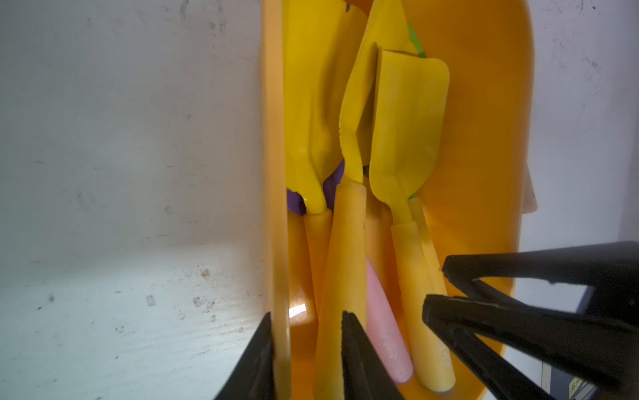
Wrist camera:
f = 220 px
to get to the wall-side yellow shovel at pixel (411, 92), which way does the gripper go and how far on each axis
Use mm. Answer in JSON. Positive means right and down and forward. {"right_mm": 62, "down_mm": -79, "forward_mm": 95}
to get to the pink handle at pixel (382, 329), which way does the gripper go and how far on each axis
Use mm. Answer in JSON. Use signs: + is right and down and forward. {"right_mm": 44, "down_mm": 51, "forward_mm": 32}
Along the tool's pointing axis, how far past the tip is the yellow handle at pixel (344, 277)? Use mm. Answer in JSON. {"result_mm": 29}
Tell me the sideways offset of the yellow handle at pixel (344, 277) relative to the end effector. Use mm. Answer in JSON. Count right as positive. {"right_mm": 16}
